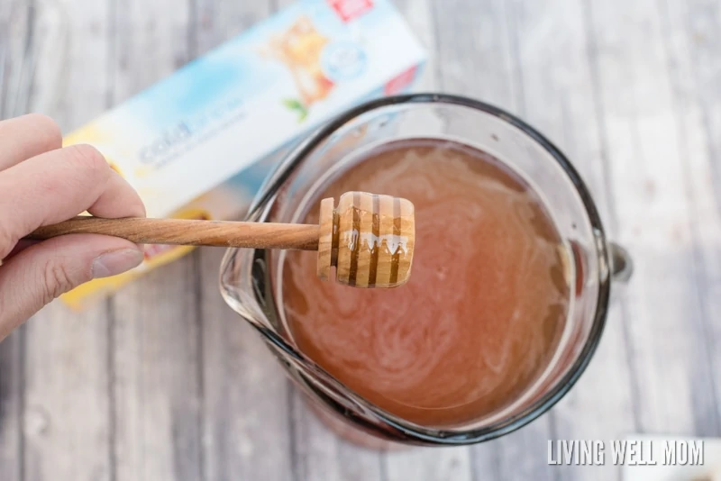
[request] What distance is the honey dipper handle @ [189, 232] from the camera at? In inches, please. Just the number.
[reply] 13.0
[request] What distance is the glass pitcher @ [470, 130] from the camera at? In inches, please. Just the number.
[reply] 15.4
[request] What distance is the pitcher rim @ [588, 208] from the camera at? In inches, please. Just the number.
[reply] 14.4
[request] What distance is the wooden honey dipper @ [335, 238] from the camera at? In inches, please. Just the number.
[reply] 12.7
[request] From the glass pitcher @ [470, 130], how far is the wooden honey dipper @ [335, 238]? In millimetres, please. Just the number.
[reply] 100
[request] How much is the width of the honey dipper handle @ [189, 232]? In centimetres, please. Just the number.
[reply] 0.8
